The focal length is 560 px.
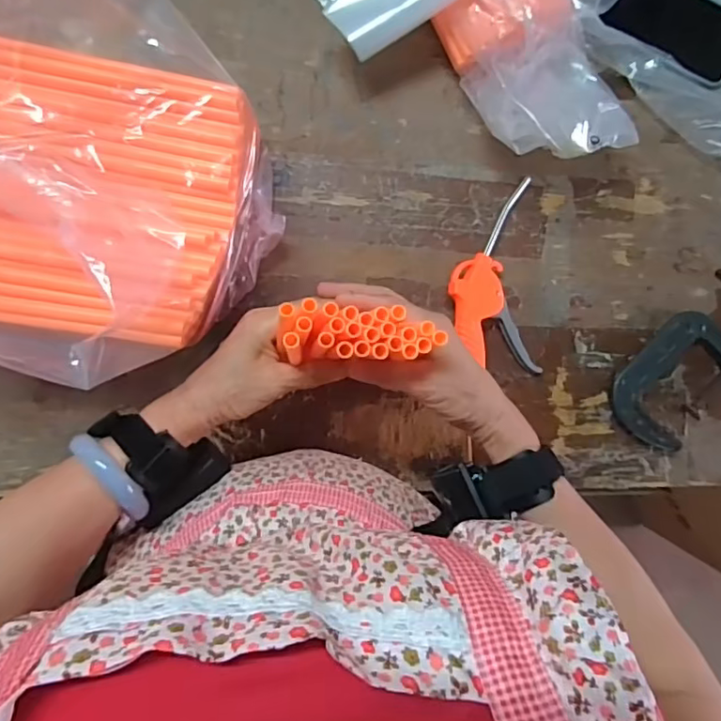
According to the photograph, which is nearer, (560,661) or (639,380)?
(560,661)

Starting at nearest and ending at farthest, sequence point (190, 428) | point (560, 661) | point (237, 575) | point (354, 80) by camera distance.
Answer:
point (560, 661) < point (237, 575) < point (190, 428) < point (354, 80)

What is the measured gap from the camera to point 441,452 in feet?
1.859

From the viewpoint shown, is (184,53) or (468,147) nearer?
(184,53)

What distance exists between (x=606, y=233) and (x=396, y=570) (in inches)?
17.87

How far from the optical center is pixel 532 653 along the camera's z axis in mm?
230

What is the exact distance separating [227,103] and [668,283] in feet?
1.536

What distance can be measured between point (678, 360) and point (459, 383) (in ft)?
1.004

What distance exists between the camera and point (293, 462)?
0.447 m

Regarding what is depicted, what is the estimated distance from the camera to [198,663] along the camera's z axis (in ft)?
0.694

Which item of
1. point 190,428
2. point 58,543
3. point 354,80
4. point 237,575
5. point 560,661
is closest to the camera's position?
point 560,661

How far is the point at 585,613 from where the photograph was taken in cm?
22.8

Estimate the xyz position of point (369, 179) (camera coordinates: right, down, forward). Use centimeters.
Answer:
(0.9, -18.6, 54.3)

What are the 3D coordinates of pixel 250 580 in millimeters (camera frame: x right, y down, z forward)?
(-50, 96, 271)

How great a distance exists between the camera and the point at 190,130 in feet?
1.263

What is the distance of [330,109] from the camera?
1.753ft

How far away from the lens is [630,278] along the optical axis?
571 mm

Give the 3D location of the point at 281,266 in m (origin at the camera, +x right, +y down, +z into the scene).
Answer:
(-0.077, -0.097, 0.539)

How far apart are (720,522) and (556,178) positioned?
32.25 inches

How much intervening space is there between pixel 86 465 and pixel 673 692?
37.6cm

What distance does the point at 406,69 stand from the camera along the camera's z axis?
0.534m

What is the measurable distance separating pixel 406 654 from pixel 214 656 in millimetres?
72
